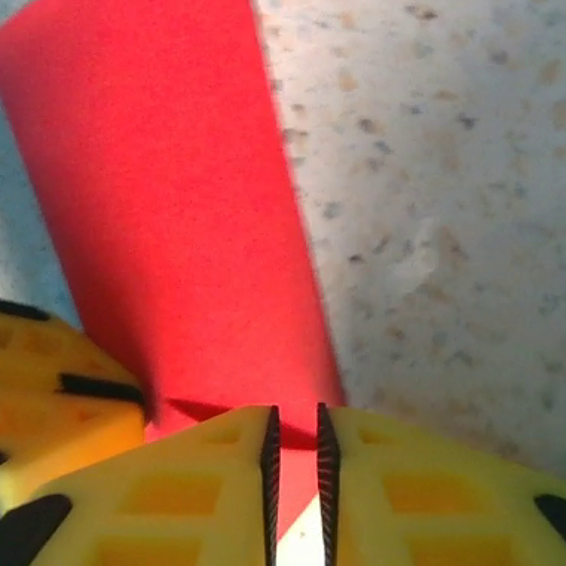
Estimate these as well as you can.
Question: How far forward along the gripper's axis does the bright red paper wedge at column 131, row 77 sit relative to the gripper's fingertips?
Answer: 1.9 in

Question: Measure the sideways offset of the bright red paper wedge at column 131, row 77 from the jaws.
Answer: 1.3 in left

